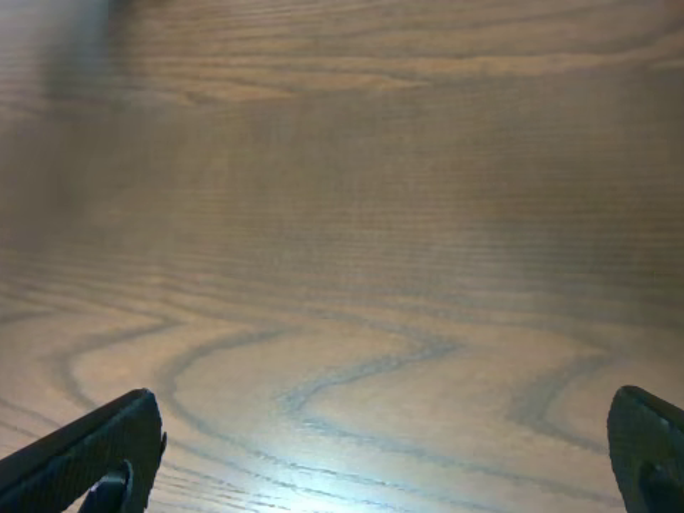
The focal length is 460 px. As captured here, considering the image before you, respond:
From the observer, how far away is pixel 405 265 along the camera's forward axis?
28.9 cm

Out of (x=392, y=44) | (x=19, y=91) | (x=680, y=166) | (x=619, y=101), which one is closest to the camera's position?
(x=680, y=166)

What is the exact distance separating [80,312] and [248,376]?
157 mm

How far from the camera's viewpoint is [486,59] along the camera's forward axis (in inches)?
12.22

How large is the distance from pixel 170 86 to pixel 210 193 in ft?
0.391

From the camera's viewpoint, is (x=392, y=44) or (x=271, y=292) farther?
(x=392, y=44)

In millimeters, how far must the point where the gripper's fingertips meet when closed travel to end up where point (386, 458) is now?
184

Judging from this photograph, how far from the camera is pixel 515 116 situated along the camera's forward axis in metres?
0.292

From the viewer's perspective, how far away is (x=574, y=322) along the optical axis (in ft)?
0.806

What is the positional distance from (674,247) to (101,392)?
1.244 feet

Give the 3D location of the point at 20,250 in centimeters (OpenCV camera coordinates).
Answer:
(-27.0, -0.5, 40.9)

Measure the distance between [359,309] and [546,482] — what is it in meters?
0.139

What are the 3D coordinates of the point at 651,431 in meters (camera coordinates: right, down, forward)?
(0.053, 0.030, 0.074)

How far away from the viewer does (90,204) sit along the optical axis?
397 millimetres

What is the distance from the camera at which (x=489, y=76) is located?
0.306 metres

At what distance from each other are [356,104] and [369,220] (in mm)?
92

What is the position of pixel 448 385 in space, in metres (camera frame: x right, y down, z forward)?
(0.061, 0.073, 0.260)

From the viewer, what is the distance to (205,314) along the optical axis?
12.93 inches

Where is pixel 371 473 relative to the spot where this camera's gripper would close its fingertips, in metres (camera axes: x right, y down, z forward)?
(0.010, 0.088, 0.166)

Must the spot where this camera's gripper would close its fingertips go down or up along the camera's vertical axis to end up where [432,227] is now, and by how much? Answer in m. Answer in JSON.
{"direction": "up", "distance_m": 0.053}

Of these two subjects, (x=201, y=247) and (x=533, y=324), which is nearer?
(x=533, y=324)

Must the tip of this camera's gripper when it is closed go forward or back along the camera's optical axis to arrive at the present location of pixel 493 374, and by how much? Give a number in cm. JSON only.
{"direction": "forward", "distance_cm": 15.8}

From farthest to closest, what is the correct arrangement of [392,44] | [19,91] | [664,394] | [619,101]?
[19,91], [392,44], [619,101], [664,394]

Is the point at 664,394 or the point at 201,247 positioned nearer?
the point at 664,394

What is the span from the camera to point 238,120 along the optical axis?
37.0 cm

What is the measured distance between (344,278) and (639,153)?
19.4cm

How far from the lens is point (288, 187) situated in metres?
0.335
